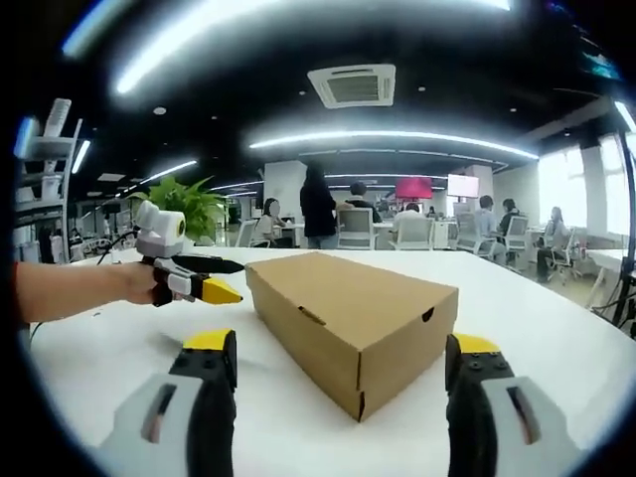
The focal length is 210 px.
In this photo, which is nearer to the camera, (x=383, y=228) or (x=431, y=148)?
(x=383, y=228)

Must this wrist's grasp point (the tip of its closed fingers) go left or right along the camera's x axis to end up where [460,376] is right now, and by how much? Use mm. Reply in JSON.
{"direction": "right", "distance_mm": 39}

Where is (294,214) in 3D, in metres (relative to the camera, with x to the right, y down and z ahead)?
(-0.920, -0.658, 4.730)

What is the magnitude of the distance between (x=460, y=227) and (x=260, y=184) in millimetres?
4392

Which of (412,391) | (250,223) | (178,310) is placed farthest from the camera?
(250,223)

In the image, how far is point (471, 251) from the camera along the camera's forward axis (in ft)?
8.161

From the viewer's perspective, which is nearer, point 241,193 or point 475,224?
point 475,224

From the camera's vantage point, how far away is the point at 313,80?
1.846 metres

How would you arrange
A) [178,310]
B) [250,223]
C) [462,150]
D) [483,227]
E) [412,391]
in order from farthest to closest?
[462,150]
[483,227]
[250,223]
[178,310]
[412,391]

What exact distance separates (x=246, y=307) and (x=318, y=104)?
308.0cm

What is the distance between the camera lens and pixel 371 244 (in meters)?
2.504

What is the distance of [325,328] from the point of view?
0.146m

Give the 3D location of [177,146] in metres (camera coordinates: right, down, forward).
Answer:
(-3.161, -1.934, 2.982)

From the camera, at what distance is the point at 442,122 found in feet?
9.316

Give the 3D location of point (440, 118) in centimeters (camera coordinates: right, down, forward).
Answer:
(177.6, -208.2, 273.5)

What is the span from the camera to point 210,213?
0.634 meters

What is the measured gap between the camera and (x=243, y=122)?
9.283 ft

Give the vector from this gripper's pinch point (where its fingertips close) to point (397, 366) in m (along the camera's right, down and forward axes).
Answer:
(0.041, 0.047, 0.019)

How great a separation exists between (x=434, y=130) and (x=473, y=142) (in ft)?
3.480

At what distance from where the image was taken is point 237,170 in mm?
4692

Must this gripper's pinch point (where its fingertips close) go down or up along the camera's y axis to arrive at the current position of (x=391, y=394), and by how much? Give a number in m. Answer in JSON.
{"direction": "down", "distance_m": 0.085}

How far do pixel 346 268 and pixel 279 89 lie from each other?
2.797 m

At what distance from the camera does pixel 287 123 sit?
307.4 centimetres

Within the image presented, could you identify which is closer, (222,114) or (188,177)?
(222,114)

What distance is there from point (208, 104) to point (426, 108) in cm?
323.7

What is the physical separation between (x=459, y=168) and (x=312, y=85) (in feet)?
15.518

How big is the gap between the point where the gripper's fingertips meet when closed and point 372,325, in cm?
2.5
